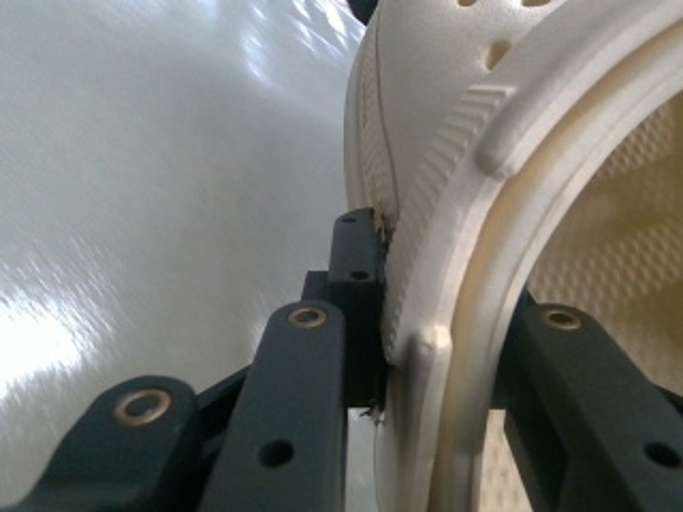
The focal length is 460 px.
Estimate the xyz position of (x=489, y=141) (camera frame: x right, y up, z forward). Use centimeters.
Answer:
(2.1, 1.6, 6.3)

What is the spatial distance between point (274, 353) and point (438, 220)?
31mm

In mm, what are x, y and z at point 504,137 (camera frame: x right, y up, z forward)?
(23, 16, 62)

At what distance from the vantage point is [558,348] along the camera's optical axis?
64mm

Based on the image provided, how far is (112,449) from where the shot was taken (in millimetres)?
55

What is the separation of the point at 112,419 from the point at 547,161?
6.8 cm

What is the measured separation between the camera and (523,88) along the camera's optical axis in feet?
0.203

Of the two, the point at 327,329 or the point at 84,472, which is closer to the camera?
the point at 84,472

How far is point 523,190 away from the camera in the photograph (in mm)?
67

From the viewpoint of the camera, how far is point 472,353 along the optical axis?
0.072 meters

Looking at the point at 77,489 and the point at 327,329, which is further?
the point at 327,329

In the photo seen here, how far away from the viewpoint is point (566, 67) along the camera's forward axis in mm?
61

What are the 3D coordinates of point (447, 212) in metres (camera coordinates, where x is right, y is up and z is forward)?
(0.016, 0.006, 0.067)

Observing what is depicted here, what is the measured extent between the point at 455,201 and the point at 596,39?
0.029 metres

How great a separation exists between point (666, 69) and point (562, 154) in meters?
0.020

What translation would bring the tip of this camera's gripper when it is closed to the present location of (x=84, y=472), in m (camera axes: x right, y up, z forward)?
(-0.046, -0.021, -0.059)

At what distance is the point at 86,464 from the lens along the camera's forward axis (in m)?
0.052

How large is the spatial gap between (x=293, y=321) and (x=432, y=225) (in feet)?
0.090

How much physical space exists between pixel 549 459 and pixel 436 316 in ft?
0.085

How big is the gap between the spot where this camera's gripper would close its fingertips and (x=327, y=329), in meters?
0.044

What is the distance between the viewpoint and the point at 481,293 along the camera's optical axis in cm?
7.0

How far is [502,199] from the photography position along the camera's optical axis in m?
0.068
